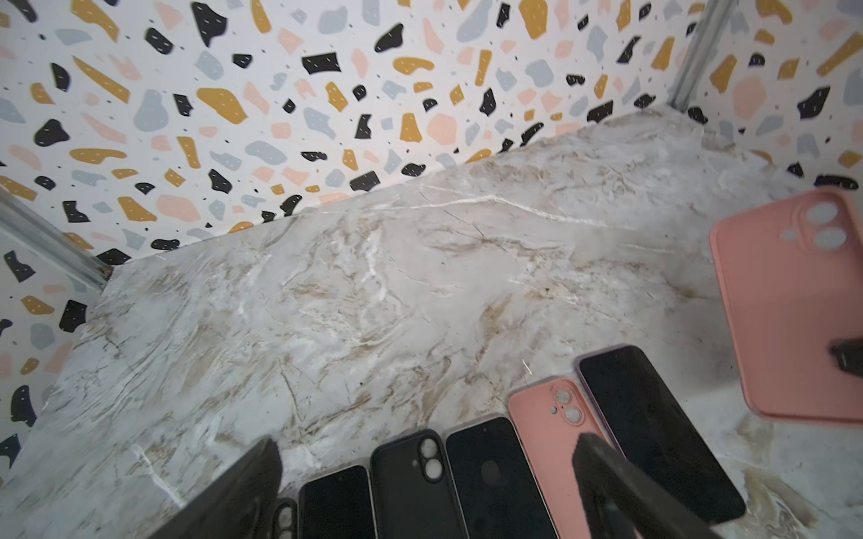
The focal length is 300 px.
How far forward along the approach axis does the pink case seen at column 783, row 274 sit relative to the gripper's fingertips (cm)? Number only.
14.0
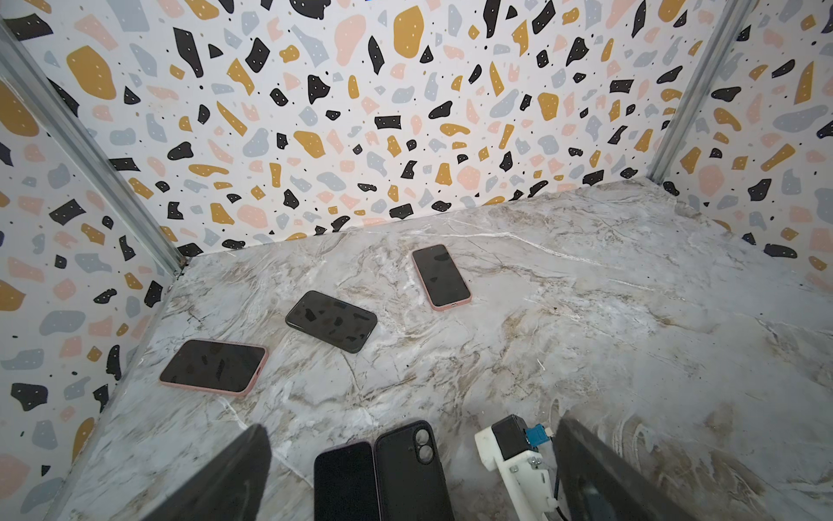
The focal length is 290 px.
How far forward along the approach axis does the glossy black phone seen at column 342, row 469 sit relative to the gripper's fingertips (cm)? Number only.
15.2
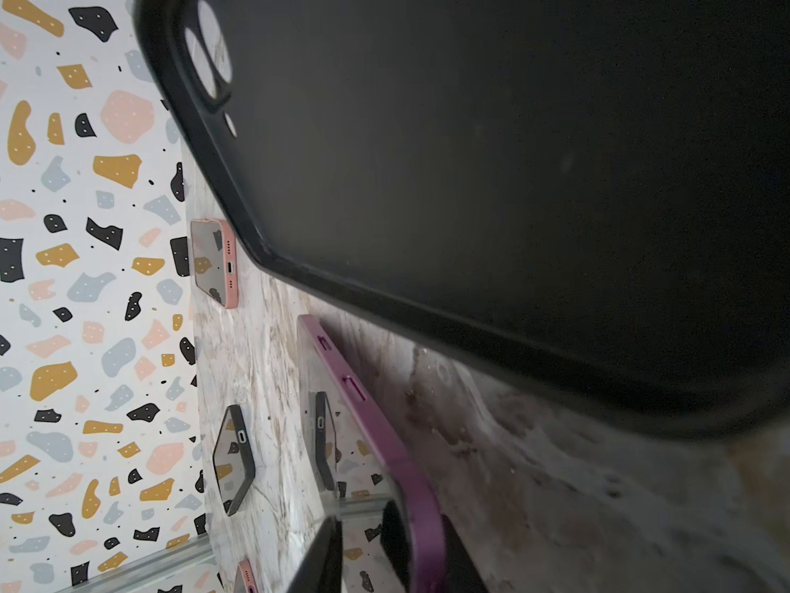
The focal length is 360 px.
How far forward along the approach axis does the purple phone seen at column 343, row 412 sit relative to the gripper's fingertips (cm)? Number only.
4.1
